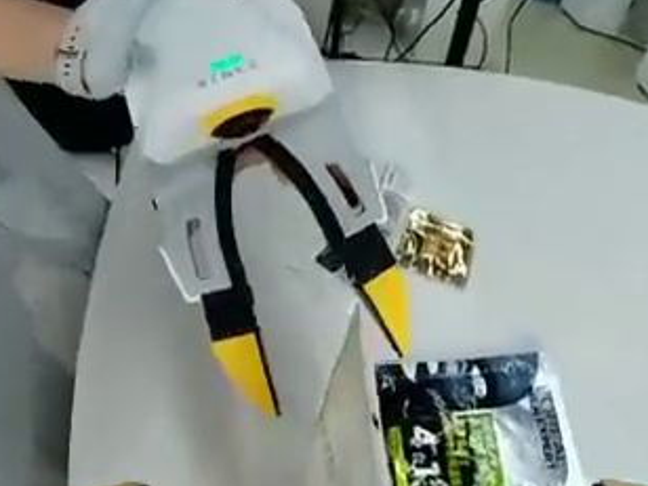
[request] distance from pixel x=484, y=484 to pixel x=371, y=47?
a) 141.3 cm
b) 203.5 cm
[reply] b
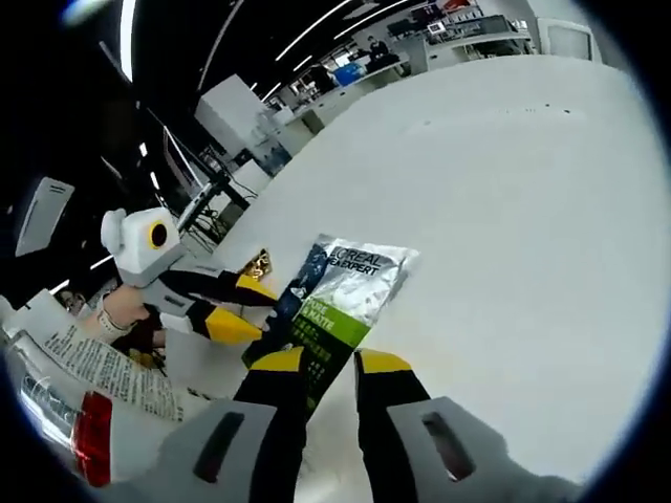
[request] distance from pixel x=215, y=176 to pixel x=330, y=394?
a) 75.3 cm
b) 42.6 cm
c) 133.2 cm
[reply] a
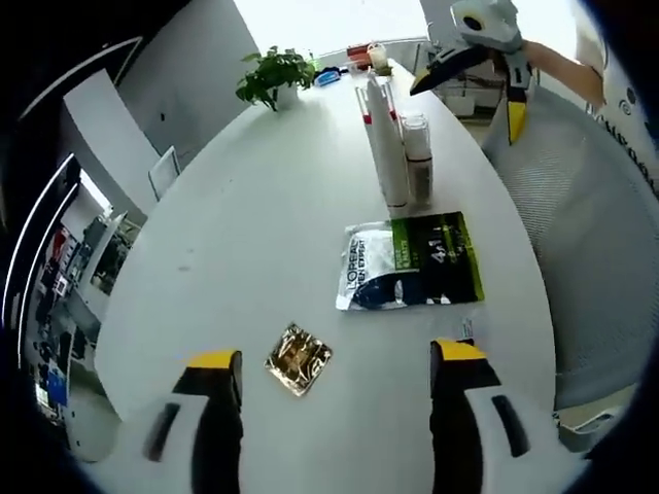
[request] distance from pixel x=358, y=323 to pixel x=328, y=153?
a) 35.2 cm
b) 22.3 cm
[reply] a
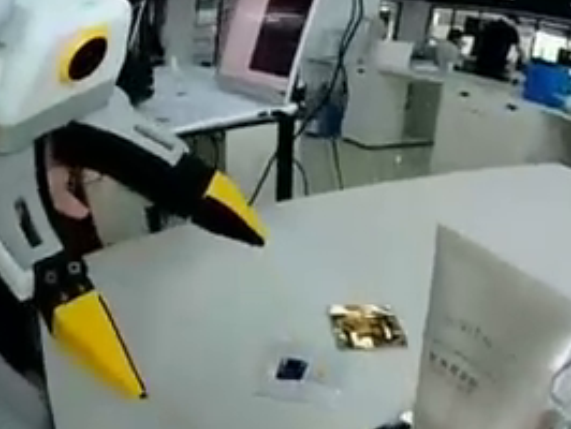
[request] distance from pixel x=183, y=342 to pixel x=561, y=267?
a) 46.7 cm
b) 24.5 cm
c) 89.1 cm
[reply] a
